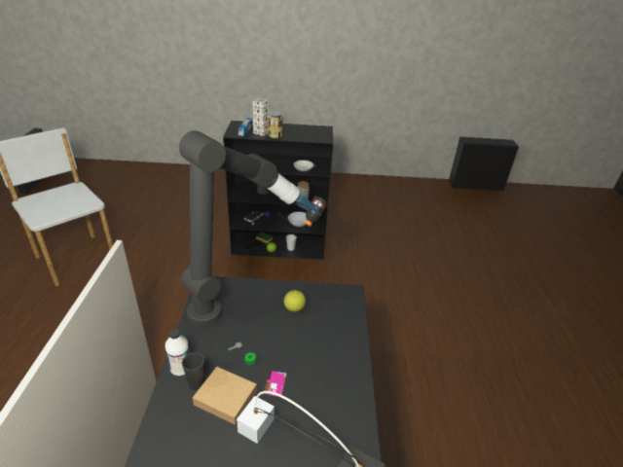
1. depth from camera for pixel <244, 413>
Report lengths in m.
1.22m
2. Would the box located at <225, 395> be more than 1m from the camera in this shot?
yes
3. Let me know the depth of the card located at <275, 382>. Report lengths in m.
1.39m
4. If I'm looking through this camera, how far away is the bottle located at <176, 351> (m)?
1.33m
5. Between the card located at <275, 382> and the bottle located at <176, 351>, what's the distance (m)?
0.32m
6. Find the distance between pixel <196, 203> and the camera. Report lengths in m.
1.33m
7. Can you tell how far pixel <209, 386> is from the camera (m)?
1.32m
